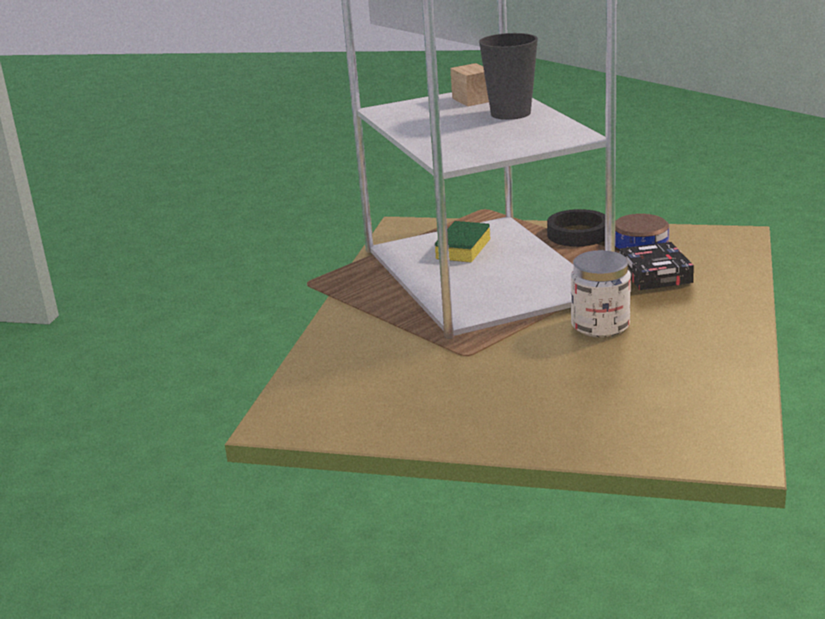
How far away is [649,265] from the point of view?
1.632 meters

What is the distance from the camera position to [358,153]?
1746 millimetres

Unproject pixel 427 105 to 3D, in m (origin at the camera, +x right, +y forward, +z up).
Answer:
(0.022, 1.715, 0.303)

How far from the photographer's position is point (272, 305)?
11.586 feet

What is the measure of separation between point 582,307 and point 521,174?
2.969 meters

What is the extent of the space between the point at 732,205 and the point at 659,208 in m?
0.250

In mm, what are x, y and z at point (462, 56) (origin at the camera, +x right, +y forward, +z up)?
(263, 6122, 1343)

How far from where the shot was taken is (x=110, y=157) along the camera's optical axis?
4977mm

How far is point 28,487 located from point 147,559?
460mm

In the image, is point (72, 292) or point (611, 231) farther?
point (72, 292)

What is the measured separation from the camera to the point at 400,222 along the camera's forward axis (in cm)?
193.0

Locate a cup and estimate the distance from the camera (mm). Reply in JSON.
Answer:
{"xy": [509, 73], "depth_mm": 1584}

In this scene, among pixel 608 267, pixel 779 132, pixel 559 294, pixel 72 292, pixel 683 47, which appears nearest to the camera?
pixel 608 267

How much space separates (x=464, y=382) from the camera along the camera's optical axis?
1436mm

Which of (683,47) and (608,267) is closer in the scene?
(608,267)

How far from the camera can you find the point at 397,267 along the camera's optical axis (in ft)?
5.706

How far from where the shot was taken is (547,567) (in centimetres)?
233.6

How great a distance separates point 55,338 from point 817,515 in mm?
2187

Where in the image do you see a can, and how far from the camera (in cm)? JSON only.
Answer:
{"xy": [640, 230], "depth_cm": 172.9}
